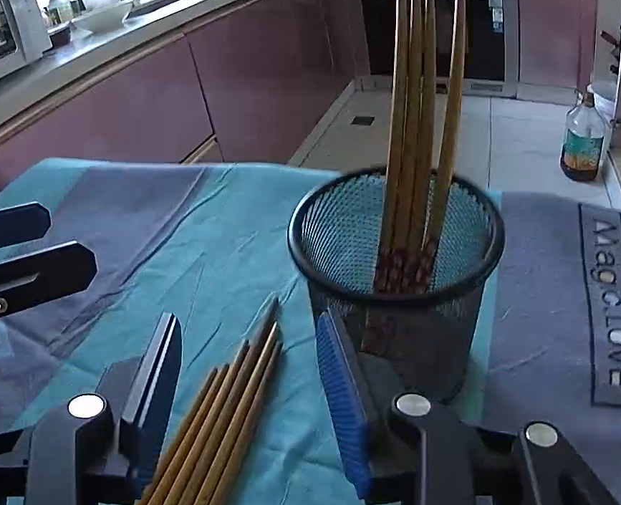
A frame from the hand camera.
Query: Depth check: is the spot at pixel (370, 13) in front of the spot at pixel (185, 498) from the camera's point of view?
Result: Nope
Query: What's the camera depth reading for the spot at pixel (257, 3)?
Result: 130.2 cm
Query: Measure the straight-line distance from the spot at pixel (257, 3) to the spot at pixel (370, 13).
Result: 99.9 cm
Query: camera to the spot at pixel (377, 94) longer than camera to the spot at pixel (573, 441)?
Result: Yep
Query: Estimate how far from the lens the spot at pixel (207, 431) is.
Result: 21.1 cm
